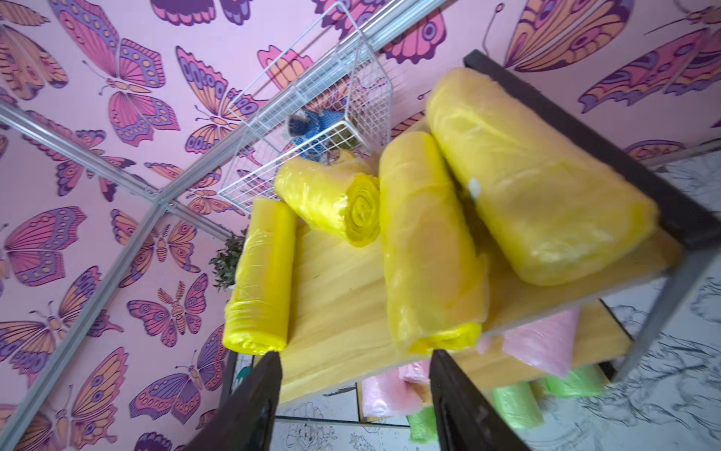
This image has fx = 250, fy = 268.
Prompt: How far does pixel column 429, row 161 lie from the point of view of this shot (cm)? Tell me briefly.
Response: Estimated at 16.8 centimetres.

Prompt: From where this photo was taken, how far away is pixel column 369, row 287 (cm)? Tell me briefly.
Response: 19.9 centimetres, roughly.

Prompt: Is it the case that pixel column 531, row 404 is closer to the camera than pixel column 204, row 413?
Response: Yep

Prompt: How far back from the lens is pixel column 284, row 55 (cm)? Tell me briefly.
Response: 40.6 centimetres, roughly.

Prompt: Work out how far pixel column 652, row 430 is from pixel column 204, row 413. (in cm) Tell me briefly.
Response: It comes to 99.1 centimetres.

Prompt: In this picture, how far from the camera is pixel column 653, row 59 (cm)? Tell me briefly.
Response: Approximately 33.2 centimetres.

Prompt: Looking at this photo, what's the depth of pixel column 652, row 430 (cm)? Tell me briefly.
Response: It's about 29.5 centimetres away.

